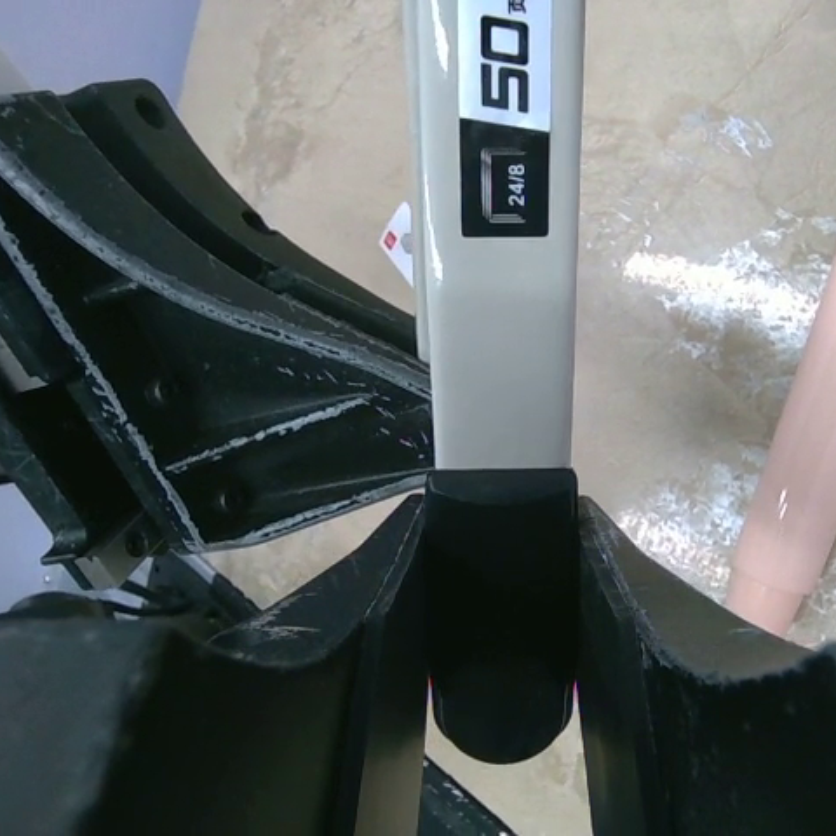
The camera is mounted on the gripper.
How far are you from the stapler @ (x=505, y=314)? Measure from the fingertips. (Unit: millimeters)
About 55 mm straight-line.
